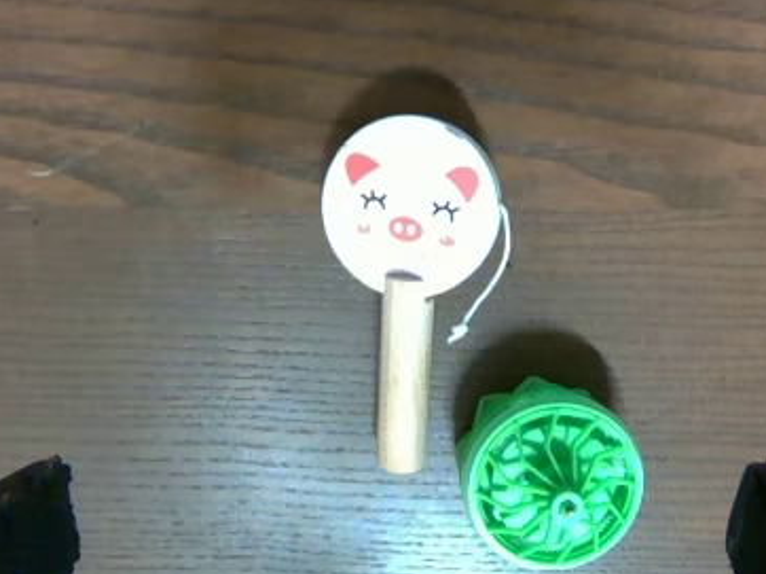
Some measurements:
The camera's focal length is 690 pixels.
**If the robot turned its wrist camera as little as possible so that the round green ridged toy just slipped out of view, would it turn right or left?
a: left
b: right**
a: left

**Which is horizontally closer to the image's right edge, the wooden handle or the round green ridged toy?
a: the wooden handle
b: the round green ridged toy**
b: the round green ridged toy

